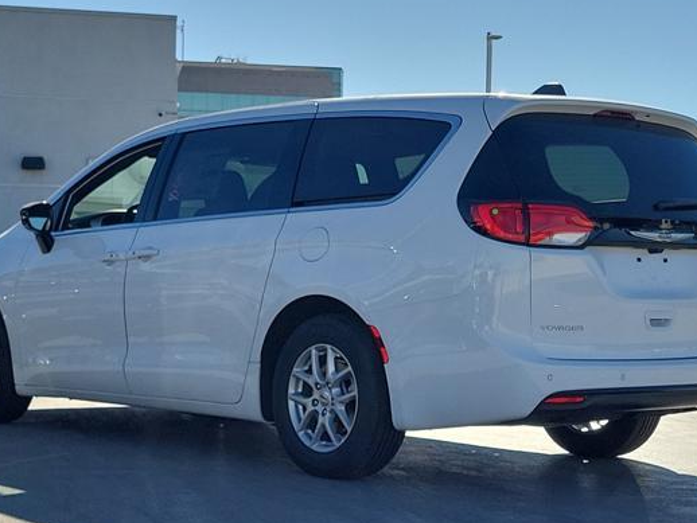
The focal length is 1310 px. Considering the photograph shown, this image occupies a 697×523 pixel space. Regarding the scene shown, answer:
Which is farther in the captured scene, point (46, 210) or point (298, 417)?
point (46, 210)

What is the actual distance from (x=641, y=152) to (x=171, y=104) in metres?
20.5

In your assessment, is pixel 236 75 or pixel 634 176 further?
pixel 236 75

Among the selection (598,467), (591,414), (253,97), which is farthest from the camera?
(253,97)

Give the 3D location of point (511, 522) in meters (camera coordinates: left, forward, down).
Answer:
(-0.70, 5.60, 1.12)

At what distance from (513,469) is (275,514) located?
6.14 ft

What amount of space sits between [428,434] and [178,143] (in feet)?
8.15

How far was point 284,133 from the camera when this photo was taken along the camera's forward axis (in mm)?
7118

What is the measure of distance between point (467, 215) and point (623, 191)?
77cm

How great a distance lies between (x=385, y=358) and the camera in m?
6.13

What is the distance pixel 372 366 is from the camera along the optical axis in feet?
20.3

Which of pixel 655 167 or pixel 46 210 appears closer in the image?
pixel 655 167

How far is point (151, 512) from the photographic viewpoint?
5645 mm

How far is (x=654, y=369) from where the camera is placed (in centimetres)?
599

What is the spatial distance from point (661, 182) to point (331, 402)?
6.27ft

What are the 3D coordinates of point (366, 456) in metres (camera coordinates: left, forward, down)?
(-0.09, 6.22, 0.92)

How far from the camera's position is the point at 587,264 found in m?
5.90

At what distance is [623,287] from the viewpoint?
599cm

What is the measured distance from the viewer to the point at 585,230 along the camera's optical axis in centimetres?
590

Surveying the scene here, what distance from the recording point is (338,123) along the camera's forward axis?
270 inches

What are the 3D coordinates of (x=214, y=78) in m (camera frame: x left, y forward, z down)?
(5.54, 54.57, -7.58)

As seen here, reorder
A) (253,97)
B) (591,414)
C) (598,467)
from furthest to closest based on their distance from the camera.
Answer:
(253,97) → (598,467) → (591,414)

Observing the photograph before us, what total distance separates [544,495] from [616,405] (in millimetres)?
681
